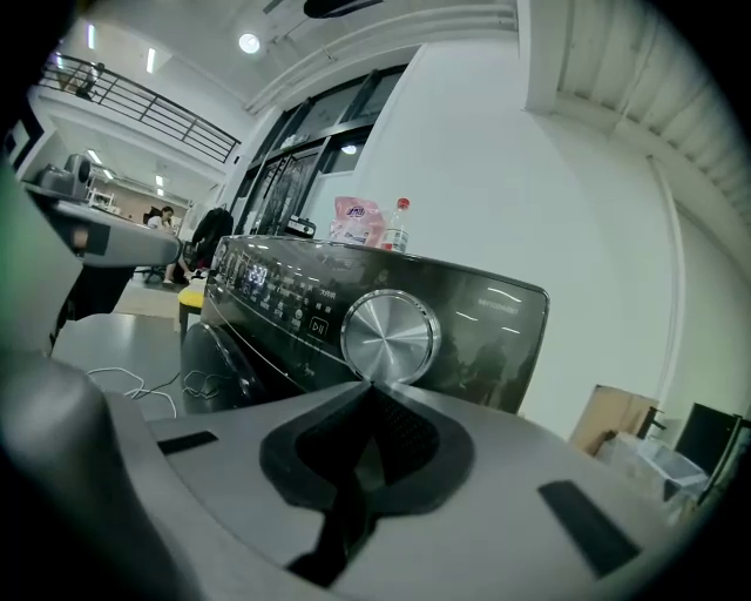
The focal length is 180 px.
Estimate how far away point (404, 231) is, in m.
0.412
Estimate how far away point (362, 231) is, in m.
0.510
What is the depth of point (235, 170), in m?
2.504
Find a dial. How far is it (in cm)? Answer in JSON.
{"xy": [390, 333], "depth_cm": 10.3}
